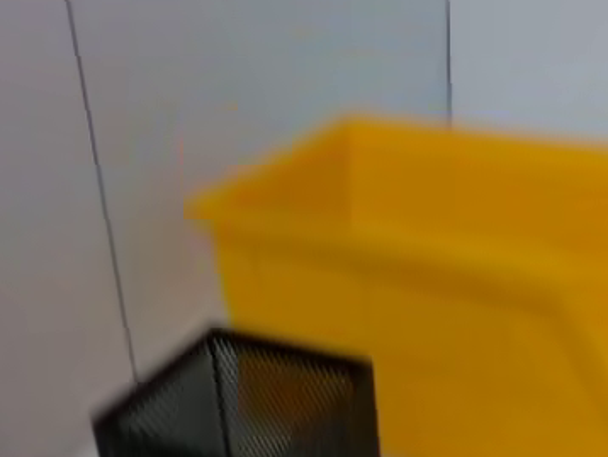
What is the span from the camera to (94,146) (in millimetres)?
394

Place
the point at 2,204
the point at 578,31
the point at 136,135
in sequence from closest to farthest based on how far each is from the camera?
1. the point at 2,204
2. the point at 136,135
3. the point at 578,31

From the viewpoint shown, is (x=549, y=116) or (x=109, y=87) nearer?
(x=109, y=87)

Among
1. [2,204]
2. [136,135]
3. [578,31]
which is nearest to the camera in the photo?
[2,204]

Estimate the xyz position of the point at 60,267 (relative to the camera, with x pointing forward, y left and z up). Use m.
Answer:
(0.388, 0.092, -0.015)

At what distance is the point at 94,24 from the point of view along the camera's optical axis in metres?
0.38

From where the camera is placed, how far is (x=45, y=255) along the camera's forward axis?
381mm

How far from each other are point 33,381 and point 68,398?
21 mm

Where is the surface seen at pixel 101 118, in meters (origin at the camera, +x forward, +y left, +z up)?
(0.394, 0.077, 0.042)

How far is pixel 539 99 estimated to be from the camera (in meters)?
0.59

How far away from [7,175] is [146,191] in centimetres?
7.0

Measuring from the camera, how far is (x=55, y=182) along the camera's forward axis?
0.38 m

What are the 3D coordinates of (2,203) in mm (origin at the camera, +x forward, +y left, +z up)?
(363, 106, 9)

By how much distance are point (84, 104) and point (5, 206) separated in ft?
0.17

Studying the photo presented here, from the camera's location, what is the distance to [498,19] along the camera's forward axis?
58.7 cm

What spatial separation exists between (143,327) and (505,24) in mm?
284

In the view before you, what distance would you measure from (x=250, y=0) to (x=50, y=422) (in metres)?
0.20

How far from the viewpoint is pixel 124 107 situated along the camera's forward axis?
0.40 metres

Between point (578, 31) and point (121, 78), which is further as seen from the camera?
point (578, 31)

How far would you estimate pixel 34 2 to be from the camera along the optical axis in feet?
1.19

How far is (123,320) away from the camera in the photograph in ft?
1.38

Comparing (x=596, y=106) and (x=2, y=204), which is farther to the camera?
(x=596, y=106)

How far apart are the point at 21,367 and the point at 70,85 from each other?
0.10 meters
